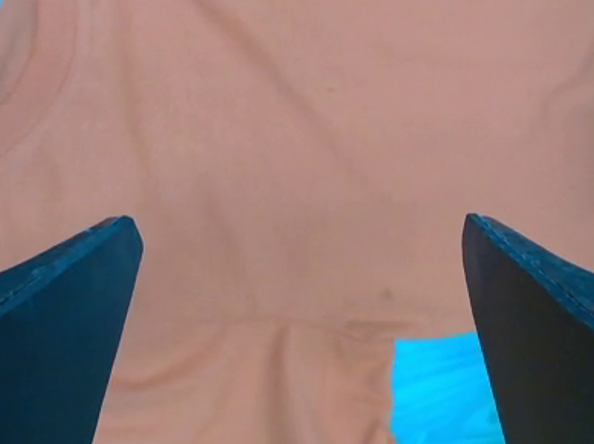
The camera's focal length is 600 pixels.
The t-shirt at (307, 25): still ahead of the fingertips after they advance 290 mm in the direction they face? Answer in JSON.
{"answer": false}
